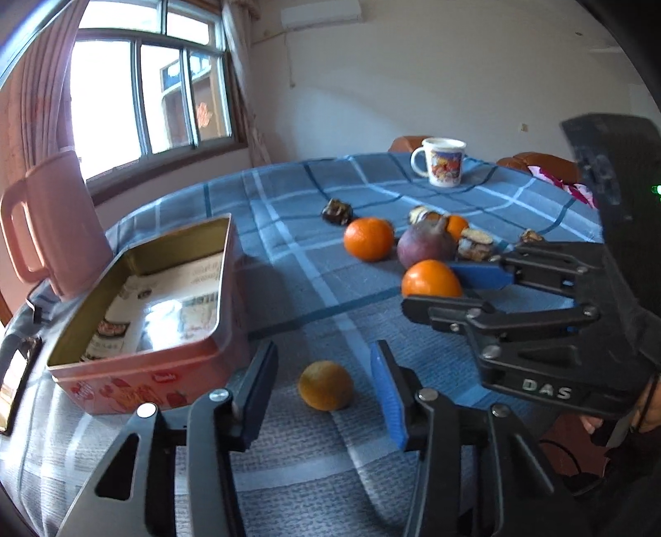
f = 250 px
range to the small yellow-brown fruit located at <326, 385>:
11.0 centimetres
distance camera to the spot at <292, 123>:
221.9 centimetres
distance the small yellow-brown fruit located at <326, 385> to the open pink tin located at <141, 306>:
21.2 centimetres
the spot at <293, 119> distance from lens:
218.8 centimetres
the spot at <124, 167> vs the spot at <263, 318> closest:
the spot at <263, 318>
